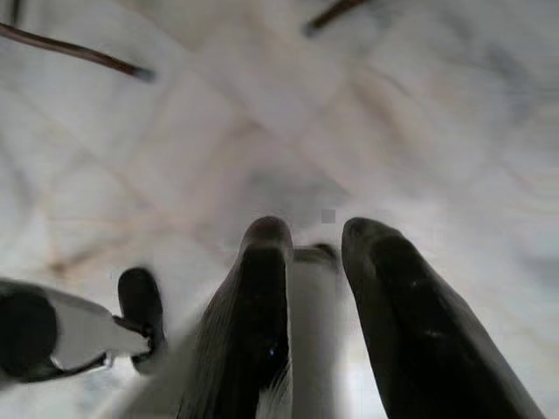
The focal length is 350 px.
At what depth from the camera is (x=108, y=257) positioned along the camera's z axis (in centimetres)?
70.9

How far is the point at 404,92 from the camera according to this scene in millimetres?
649

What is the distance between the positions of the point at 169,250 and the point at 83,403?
34.5 cm

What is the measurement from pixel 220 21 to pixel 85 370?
74.3cm

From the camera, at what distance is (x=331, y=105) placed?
663mm

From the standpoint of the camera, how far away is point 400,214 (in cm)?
61.9

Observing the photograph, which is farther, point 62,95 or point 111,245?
point 62,95

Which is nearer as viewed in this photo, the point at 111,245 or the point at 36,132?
the point at 111,245

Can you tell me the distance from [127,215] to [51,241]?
0.627ft

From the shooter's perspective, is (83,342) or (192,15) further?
(192,15)

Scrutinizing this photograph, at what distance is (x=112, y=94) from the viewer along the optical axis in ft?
2.647

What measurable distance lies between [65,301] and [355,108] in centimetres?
54.6

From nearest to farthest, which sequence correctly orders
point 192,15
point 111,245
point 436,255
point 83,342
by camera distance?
1. point 83,342
2. point 436,255
3. point 111,245
4. point 192,15

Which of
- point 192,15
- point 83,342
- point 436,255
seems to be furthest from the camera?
point 192,15

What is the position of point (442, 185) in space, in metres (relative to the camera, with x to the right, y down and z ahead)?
(0.284, -0.040, 0.615)

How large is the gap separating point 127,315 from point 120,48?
0.608 m

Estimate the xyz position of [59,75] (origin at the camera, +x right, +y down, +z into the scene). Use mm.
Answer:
(-526, -318, 831)

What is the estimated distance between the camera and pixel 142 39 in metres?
0.818

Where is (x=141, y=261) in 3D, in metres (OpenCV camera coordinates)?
(-0.275, 0.105, 0.694)

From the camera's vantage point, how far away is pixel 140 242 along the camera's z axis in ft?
2.297

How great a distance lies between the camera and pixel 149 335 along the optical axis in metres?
0.618

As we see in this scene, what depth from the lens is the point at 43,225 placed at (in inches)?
30.17

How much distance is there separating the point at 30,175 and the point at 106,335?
538 millimetres
